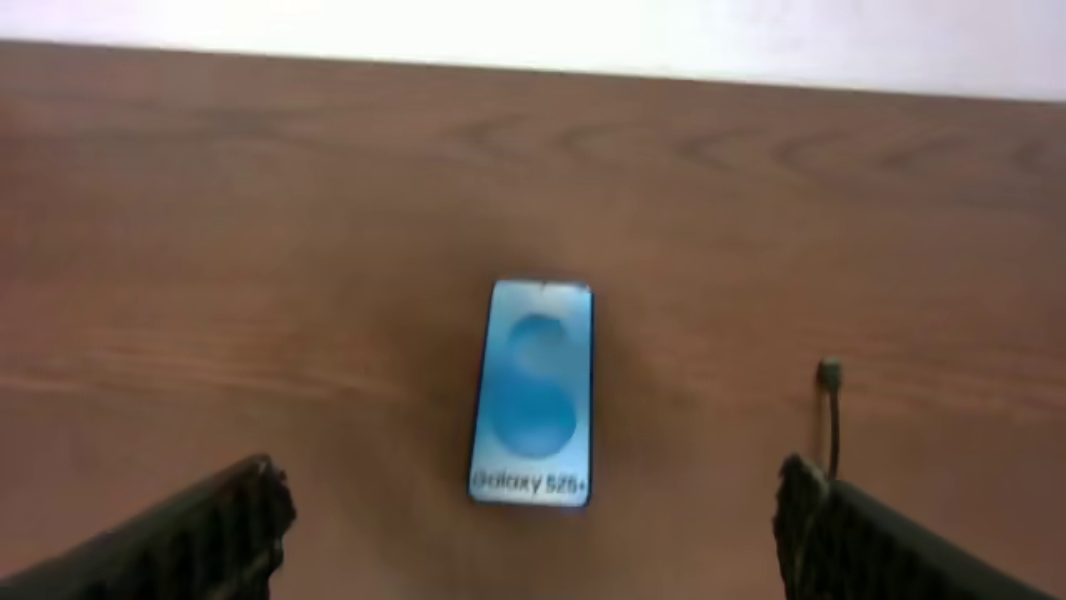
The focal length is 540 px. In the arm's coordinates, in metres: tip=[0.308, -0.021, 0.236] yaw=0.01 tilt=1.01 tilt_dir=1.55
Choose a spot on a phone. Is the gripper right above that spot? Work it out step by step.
Phone: at (537, 392)
Spot straight below the gripper: (506, 585)
Offset right in the image ~ 0.015 m
Offset up in the image ~ 0.111 m
Image right, in the arm's axes = (cos(yaw), sin(yaw)) = (cos(0.01), sin(0.01)) = (1.000, 0.010)
Image up, in the arm's axes = (-sin(yaw), cos(yaw)) = (-0.010, 1.000)
Move = offset right * image right + offset up * image up = 0.015 * (1.000, 0.010) + 0.111 * (-0.010, 1.000) = (0.014, 0.111) m
New position = tip + move = (0.308, -0.021) + (0.014, 0.111) = (0.322, 0.090) m
Distance to move = sqrt(0.014**2 + 0.111**2) = 0.112 m
Lined up (within 0.02 m)? 0.112 >= 0.02, so no
